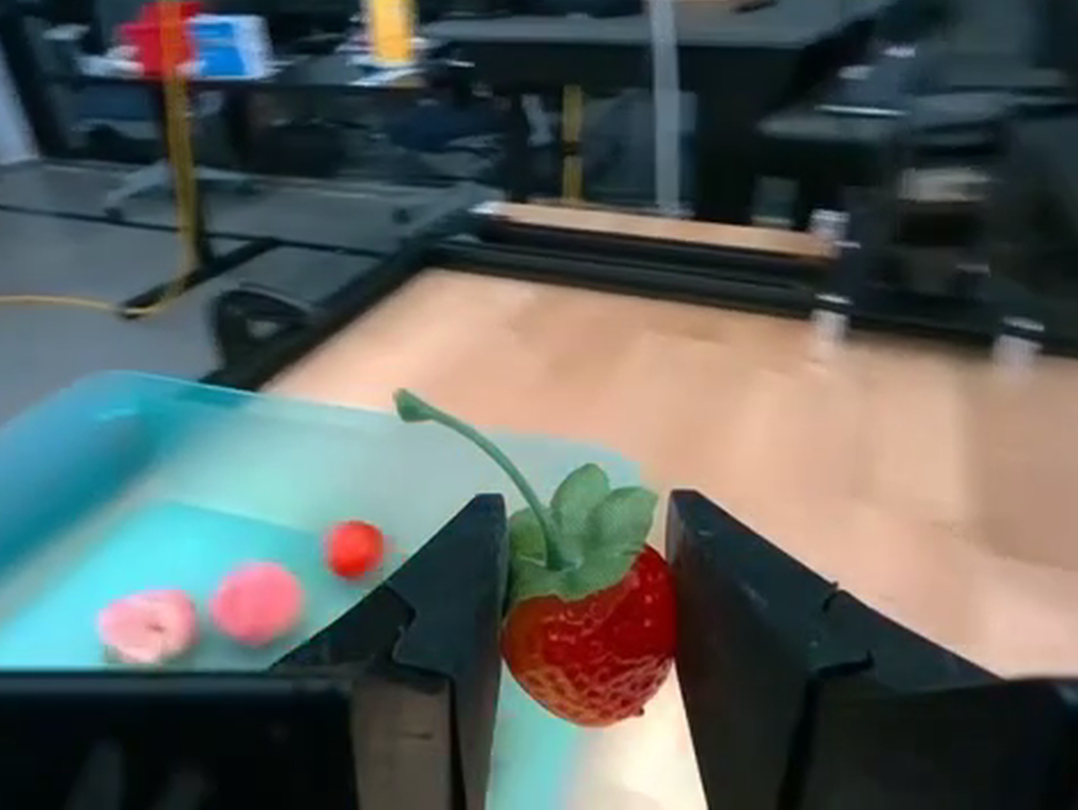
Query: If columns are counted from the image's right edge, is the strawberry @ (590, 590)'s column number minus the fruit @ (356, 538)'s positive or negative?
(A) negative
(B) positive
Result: (A) negative
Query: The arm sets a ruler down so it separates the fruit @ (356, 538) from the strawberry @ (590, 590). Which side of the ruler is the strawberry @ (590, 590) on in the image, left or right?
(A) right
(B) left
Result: (A) right
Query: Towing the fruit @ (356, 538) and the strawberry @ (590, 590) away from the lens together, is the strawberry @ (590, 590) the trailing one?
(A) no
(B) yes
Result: (B) yes
